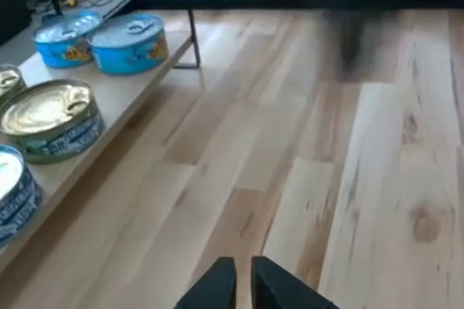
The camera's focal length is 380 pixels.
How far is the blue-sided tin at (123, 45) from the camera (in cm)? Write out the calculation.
Physical span: about 7.9 cm
Edge pixels: (93, 51), (165, 37)
Span in pixels = sqrt((165 - 93)^2 + (51 - 37)^2) = 73 px
Depth = focal length * physical span / span in pixels = 380 * 7.9 / 73 = 41.1 cm
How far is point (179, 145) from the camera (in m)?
0.383
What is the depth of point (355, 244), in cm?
27.3
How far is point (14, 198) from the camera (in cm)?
25.6
